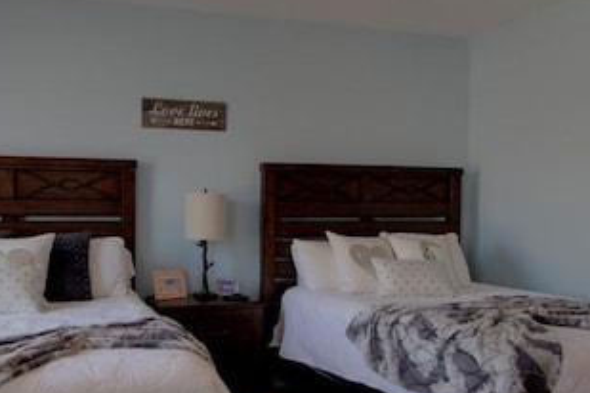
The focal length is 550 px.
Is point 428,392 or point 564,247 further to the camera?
point 564,247

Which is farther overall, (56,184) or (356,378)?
(56,184)

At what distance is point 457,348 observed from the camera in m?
2.16

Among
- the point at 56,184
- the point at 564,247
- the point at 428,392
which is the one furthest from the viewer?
the point at 564,247

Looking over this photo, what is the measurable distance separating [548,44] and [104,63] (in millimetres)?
2887

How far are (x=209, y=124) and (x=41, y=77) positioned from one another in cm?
111

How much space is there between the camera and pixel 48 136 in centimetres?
326

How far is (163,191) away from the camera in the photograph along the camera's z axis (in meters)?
3.55

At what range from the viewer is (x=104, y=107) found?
3.41m

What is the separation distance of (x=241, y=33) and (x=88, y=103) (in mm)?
1150

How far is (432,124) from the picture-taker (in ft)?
14.8

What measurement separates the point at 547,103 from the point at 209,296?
256cm

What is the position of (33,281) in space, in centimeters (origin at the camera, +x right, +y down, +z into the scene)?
(-124, 40, 242)

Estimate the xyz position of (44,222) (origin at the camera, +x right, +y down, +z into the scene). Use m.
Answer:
(-1.53, 0.16, 3.16)

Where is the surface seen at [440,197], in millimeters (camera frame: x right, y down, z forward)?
(1028, 28, 4378)

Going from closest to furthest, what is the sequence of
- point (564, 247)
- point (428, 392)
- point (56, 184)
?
point (428, 392) < point (56, 184) < point (564, 247)

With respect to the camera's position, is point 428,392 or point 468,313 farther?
point 468,313

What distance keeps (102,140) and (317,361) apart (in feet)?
6.19

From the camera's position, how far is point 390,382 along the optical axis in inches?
94.8

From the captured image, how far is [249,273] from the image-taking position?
3.79 m

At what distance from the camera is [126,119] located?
3.48m

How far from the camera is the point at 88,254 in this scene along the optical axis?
2.93 metres

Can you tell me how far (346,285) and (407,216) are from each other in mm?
1065
